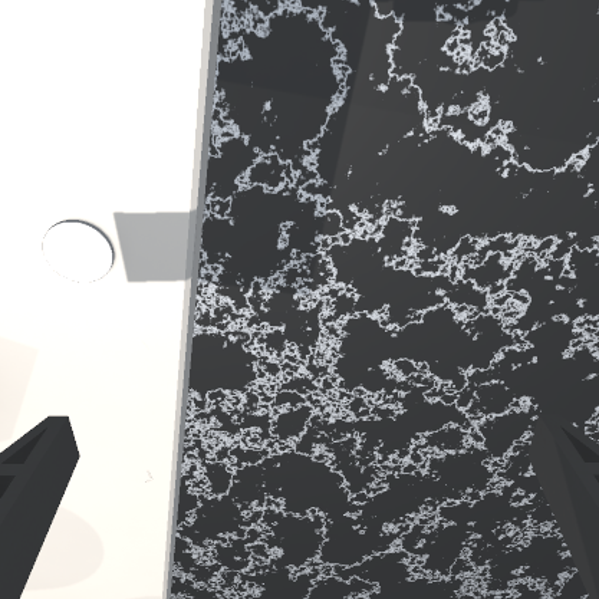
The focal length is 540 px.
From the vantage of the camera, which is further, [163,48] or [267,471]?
[267,471]

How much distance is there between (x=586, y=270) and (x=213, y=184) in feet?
2.842

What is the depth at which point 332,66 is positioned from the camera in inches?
39.14

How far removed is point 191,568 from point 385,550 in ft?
2.155

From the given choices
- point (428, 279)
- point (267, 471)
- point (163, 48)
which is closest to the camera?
point (163, 48)

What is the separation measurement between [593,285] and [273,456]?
944 millimetres

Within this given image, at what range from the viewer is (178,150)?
163mm

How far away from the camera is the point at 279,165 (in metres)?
1.090

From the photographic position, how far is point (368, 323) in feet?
4.282

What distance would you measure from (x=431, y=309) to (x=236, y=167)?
0.566 meters

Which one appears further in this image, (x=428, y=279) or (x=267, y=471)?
(x=267, y=471)

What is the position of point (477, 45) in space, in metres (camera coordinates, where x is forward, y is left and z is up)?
(0.982, -0.323, 0.462)

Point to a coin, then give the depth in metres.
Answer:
(78, 250), 0.177 metres

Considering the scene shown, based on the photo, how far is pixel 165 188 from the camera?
16.9 cm

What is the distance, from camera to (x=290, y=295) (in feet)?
4.117

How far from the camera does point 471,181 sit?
3.677 ft

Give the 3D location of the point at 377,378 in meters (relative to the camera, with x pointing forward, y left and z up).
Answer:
(1.398, -0.201, -0.205)

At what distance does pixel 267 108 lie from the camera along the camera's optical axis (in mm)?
1030
